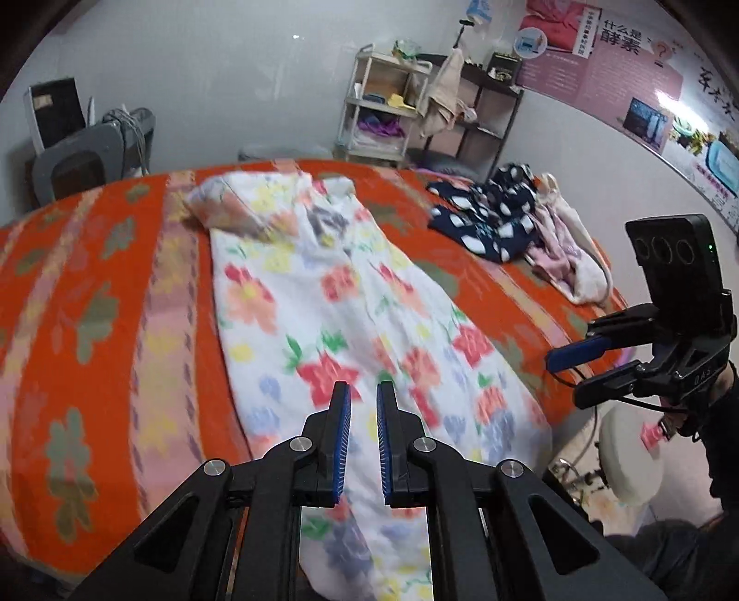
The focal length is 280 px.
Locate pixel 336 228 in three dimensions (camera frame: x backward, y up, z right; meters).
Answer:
(-0.343, 0.108, -0.040)

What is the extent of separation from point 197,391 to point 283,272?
148mm

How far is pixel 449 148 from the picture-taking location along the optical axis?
1567mm

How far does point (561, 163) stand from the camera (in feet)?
3.415

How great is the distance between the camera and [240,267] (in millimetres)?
272

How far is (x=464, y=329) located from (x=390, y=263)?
4.62 inches

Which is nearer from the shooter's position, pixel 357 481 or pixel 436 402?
pixel 357 481

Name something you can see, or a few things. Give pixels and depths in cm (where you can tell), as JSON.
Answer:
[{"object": "orange bedspread", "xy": [106, 287]}, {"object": "navy dotted garment", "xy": [480, 217], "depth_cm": 57.2}, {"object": "white floral garment", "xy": [333, 296], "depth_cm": 28.3}]

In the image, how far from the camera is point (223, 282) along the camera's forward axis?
25.8 cm

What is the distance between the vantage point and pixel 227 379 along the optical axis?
0.696ft

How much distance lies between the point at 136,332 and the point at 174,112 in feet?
3.911

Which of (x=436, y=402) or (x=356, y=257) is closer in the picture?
(x=436, y=402)

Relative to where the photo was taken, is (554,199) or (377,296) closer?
(377,296)

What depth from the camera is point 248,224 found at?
12.03 inches

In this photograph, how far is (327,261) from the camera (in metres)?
0.308

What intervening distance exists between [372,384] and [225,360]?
12.7 cm

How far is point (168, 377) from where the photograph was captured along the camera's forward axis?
0.196m

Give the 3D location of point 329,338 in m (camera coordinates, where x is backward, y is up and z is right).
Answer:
(-0.260, -0.022, -0.036)
